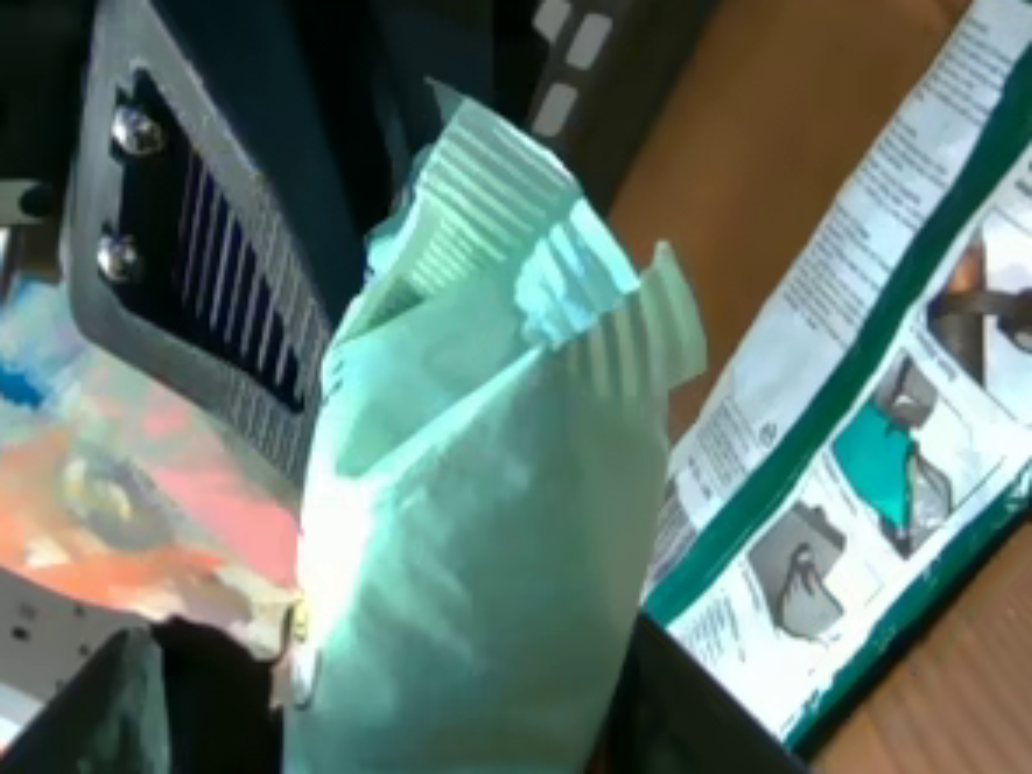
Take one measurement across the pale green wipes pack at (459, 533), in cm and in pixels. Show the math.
Physical size ≈ 2.4 cm
Endpoints: (304, 492), (642, 582)
Apparent size = sqrt((642 - 304)^2 + (582 - 492)^2) = 350 px
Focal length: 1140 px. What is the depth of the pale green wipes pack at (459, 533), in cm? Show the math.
Distance = focal length * physical size / apparent size = 1140 * 2.4 / 350 = 7.8 cm
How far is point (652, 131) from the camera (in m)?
0.558
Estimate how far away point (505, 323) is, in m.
0.083
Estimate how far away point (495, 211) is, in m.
0.093
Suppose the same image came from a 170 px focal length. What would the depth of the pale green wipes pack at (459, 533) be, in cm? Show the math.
Distance = focal length * physical size / apparent size = 170 * 2.4 / 350 = 1.2 cm
